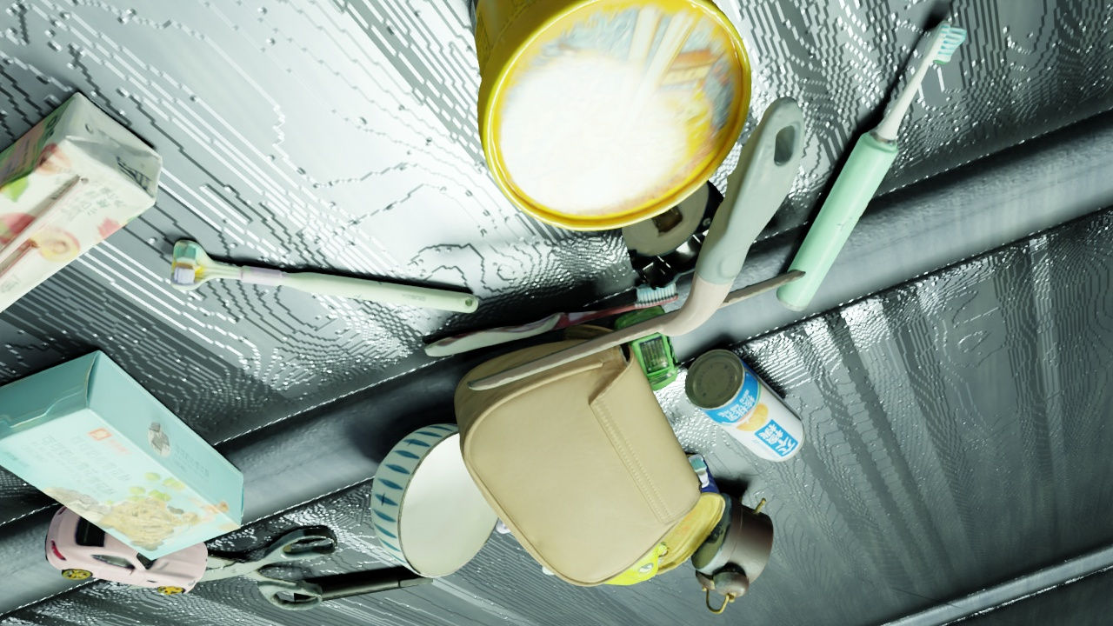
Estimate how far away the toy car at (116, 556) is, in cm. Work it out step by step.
Edge pixels: (46, 535), (202, 576)
Physical size ≈ 12.5 cm
Apparent size = √((202 − 46)² + (576 − 535)²) = 161 px
Focal length ≈ 800 px
Depth = focal length × physical size / apparent size = 800 × 12.5 / 161 = 62.1 cm
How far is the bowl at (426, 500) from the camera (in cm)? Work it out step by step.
Edge pixels: (399, 441), (457, 570)
Physical size ≈ 11.1 cm
Apparent size = √((457 − 399)² + (570 − 441)²) = 141 px
Depth = focal length × physical size / apparent size = 800 × 11.1 / 141 = 63.0 cm
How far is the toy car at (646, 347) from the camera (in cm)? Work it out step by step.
Edge pixels: (628, 312), (671, 383)
Physical size ≈ 6.4 cm
Apparent size = √((671 − 628)² + (383 − 312)²) = 83 px
Depth = focal length × physical size / apparent size = 800 × 6.4 / 83 = 61.7 cm
